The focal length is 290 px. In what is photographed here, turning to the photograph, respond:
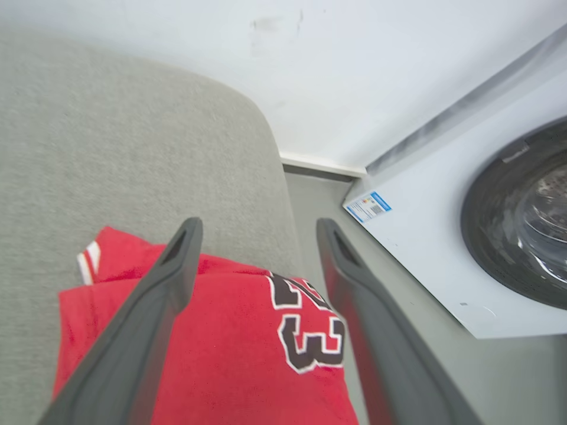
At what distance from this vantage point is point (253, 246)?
27.9 centimetres

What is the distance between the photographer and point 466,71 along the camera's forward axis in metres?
0.671

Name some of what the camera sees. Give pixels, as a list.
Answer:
- white washing machine [498,236]
- garment [238,347]

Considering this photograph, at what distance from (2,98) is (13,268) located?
5.55 inches

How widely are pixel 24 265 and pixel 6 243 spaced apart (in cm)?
1.8

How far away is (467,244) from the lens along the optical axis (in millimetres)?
877

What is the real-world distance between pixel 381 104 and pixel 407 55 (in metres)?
0.132

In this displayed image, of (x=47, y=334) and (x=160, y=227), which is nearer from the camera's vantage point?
(x=47, y=334)

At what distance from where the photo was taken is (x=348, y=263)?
0.280 ft

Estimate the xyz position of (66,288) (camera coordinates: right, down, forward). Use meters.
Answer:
(-0.142, 0.050, 0.174)

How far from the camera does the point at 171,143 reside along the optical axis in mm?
271

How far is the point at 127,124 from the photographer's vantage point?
252 millimetres

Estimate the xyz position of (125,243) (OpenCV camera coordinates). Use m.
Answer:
(-0.118, 0.023, 0.204)

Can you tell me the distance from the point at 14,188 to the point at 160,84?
183mm

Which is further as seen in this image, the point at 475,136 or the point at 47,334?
the point at 475,136

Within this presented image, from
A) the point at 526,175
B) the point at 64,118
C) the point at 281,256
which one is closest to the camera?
the point at 64,118

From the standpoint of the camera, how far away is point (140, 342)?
0.061m

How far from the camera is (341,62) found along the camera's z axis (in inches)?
22.26
